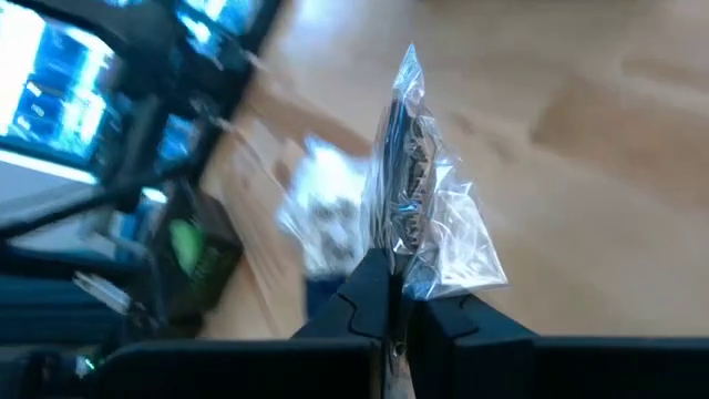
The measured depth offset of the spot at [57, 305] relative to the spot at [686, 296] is 0.539 meters.
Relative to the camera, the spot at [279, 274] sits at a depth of 0.329 meters.
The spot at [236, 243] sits 0.383 meters from the camera.
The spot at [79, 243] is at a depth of 0.560 meters.
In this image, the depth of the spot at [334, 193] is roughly 0.237 meters.
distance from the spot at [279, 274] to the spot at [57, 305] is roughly 0.615 meters
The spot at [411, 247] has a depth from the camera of 0.088 meters.
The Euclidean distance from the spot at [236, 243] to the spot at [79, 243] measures 0.360 meters.
